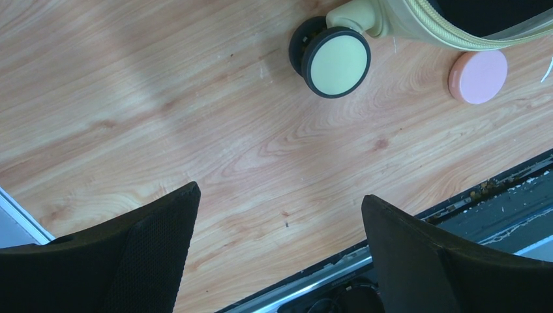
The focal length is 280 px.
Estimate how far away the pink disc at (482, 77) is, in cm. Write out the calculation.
True span ≈ 6.0 cm
Opposite edges: (448, 77), (506, 77)
Apparent span = 506 − 448 = 58 px
Distance from the camera = focal length × true span / apparent span = 280 × 6.0 / 58 = 29.0 cm
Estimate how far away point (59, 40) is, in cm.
21.9
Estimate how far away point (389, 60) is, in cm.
27.5
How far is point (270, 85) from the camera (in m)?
0.26
